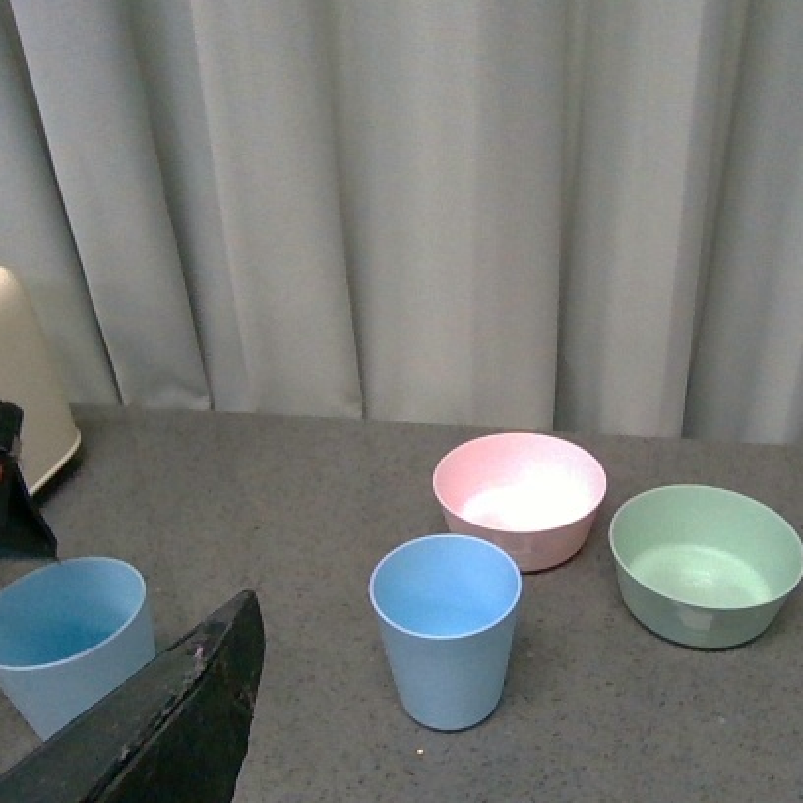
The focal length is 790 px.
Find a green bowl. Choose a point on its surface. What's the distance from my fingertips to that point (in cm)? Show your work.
Where the fingertips would meet: at (566, 612), depth: about 10.0 cm
Green bowl: at (711, 563), depth: about 53.2 cm
Forward = object depth - fingertip depth = 53.2 - 10.0 = 43.2 cm
Right of the fingertips: about 13.3 cm
Down from the fingertips: about 6.4 cm
Total distance = sqrt(forward^2 + right^2 + down^2) = sqrt(43.2^2 + 13.3^2 + 6.4^2) = 45.7 cm
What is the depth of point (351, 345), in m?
0.68
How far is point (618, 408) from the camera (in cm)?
69.2
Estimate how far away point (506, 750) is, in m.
0.41
